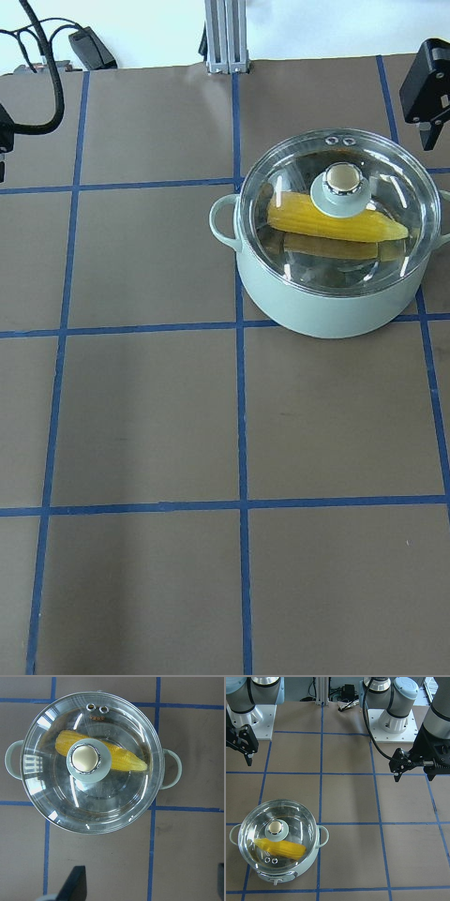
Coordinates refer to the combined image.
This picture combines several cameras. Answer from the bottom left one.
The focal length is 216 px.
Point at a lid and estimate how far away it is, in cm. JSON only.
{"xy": [84, 759], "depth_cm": 30.5}
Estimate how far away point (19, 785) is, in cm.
50.0
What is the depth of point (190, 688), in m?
0.496
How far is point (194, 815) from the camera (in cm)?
50.1
